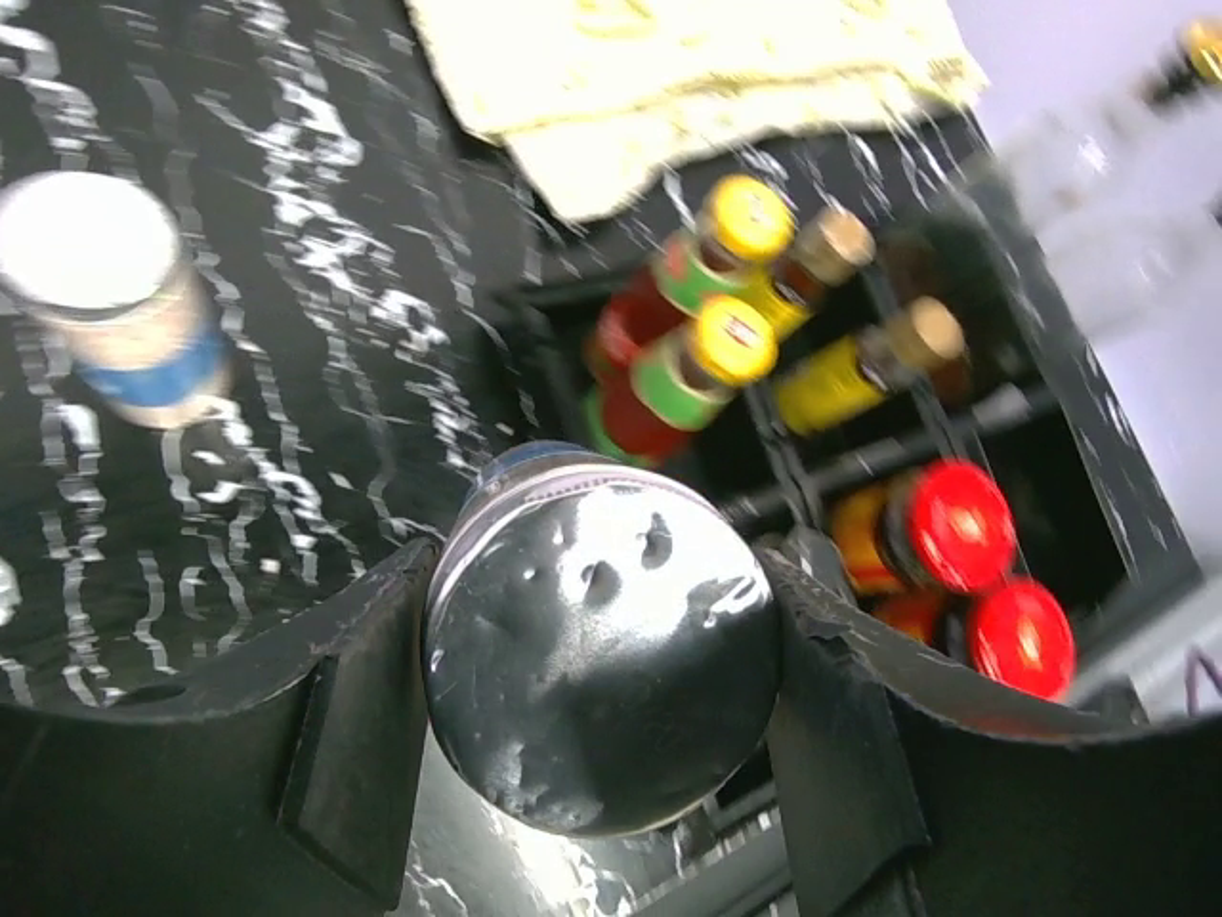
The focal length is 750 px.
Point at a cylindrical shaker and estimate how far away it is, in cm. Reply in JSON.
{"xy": [96, 262], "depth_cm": 27.0}
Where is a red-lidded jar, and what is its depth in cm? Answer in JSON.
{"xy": [930, 526], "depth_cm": 37.9}
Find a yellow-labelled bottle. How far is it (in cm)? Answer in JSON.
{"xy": [871, 363], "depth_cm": 42.7}
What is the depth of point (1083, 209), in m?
0.42
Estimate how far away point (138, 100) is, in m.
0.44
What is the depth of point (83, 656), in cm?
36.4
